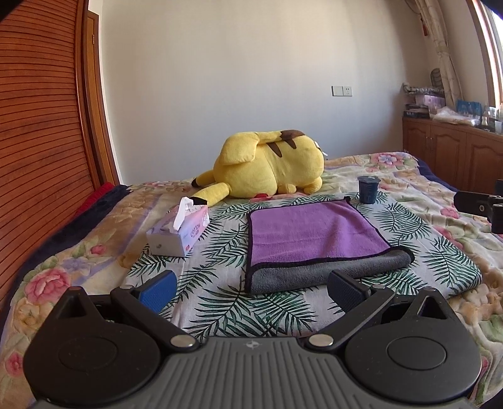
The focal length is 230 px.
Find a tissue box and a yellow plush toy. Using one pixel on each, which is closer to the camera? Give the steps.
Tissue box: at (179, 233), depth ≈ 42.7 cm
Yellow plush toy: at (267, 168), depth ≈ 73.5 cm
Compare the depths: 42.7 < 73.5
Closer to the camera: tissue box
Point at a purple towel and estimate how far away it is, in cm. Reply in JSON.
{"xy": [311, 231], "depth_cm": 47.3}
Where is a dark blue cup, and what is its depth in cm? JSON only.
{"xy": [368, 189], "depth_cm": 56.6}
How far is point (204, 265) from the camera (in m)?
0.414
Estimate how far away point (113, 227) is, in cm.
58.5
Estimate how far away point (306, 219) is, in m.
0.530
